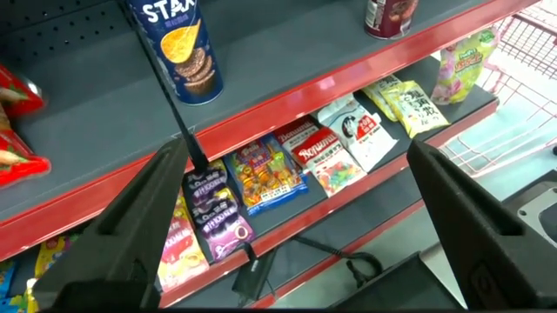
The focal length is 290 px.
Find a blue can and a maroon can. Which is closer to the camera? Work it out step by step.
Blue can: at (169, 17), depth ≈ 27.8 cm
Maroon can: at (389, 13), depth ≈ 38.9 cm
Depths: 27.8 < 38.9
Answer: blue can
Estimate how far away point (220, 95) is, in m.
0.375
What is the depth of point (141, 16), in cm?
27.5
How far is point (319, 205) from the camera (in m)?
0.734
